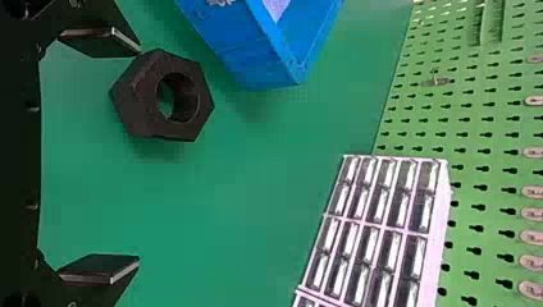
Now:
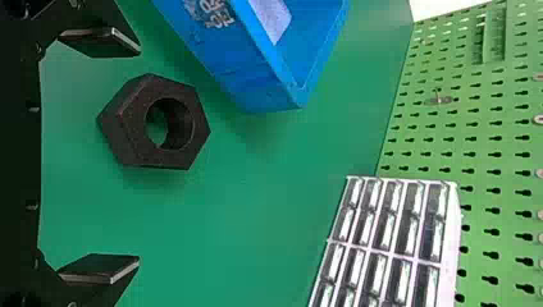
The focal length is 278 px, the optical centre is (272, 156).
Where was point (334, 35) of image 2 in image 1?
[333, 14]
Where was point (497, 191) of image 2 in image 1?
[486, 169]
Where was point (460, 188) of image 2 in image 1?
[451, 167]
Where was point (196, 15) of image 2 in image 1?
out of view
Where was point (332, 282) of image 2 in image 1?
[327, 252]
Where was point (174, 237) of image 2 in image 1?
[181, 205]
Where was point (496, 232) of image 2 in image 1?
[482, 207]
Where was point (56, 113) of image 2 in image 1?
[72, 85]
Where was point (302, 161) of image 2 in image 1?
[301, 139]
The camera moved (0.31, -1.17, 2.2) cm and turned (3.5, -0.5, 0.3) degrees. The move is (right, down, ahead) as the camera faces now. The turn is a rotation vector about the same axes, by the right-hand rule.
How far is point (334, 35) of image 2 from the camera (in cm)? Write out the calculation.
Same point in image 1: (333, 14)
Lens distortion: small
Without the rotation = (333, 14) rotated by (-3.5, 0.5, -0.3) degrees = (333, 34)
Shift in x = 333 - 334 = -1 px, too small to triangulate
Depth by eye ≈ 40.4 cm
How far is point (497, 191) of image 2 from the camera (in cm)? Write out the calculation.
Same point in image 1: (486, 169)
Lens distortion: small
Without the rotation = (486, 169) rotated by (-3.5, 0.5, -0.3) degrees = (491, 185)
Shift in x = 491 - 497 = -6 px, too small to triangulate
Depth by eye ≈ 62.2 cm
